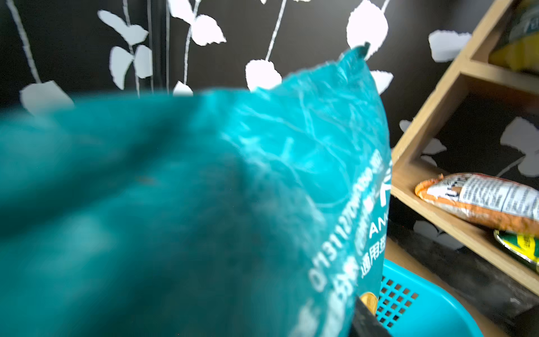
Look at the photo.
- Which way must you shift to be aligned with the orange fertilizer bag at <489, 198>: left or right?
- right
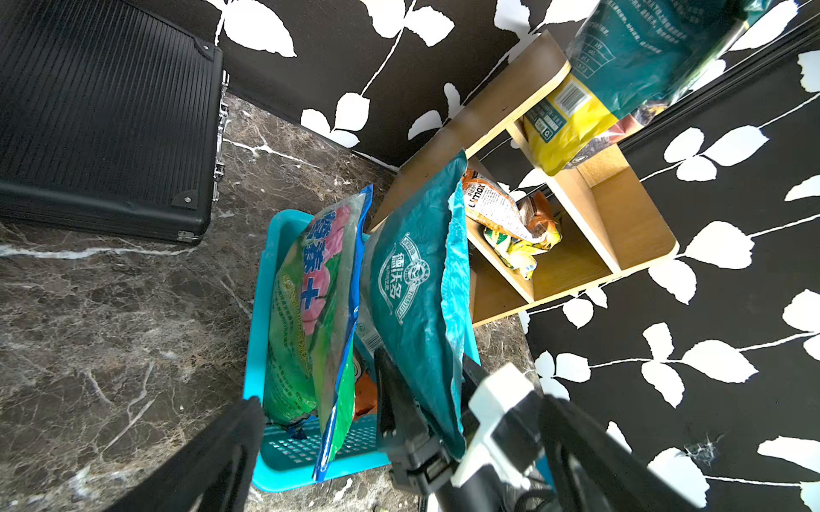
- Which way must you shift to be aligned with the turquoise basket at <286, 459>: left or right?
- left
